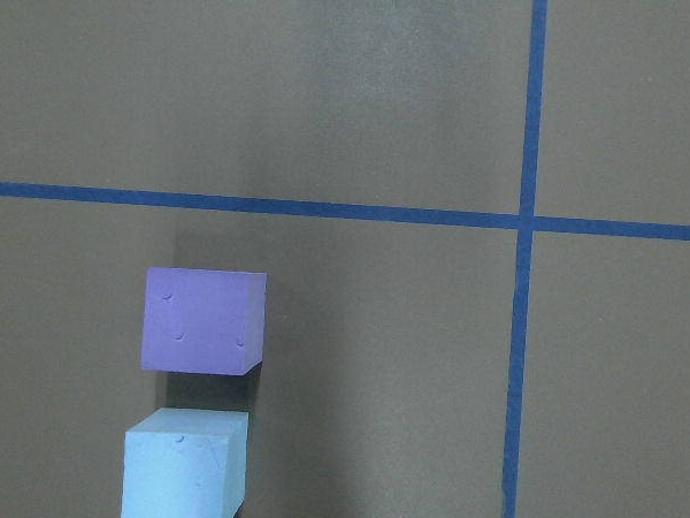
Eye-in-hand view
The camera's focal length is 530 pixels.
Between the spot at pixel (x=206, y=82) and the spot at pixel (x=133, y=502), the nearer to the camera turns out to be the spot at pixel (x=133, y=502).
The camera is separated from the spot at pixel (x=514, y=109) by 36.6 centimeters.
The spot at pixel (x=104, y=168) sits 37.4 centimeters from the camera.
